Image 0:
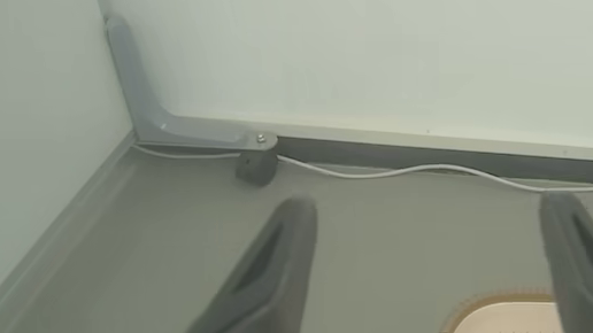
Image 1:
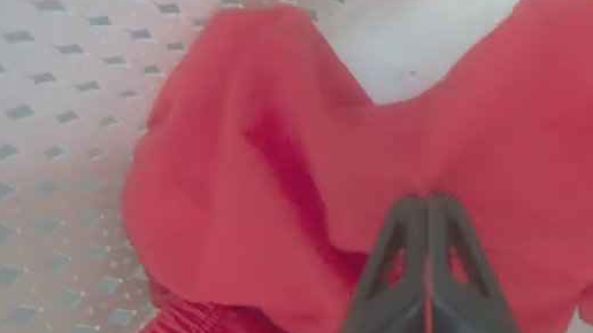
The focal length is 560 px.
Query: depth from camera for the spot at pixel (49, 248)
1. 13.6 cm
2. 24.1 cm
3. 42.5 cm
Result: 2
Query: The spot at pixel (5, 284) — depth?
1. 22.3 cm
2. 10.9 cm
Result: 1
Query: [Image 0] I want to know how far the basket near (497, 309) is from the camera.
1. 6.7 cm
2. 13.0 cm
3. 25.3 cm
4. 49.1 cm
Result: 4
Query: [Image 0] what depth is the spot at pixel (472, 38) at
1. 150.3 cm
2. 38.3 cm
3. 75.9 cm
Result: 3
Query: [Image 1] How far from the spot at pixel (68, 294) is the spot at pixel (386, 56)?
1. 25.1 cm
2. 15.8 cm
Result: 2
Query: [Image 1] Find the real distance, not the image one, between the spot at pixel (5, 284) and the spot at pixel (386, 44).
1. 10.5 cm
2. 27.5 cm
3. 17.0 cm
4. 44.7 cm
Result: 3
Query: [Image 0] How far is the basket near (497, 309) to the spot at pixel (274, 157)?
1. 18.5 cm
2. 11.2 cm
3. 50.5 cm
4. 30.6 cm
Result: 3
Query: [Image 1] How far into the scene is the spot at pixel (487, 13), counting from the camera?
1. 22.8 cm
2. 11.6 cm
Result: 1
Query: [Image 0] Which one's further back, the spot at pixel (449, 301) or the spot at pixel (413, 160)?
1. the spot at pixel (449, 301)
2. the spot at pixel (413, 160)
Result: 2
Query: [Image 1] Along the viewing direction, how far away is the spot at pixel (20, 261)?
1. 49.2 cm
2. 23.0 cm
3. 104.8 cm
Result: 2
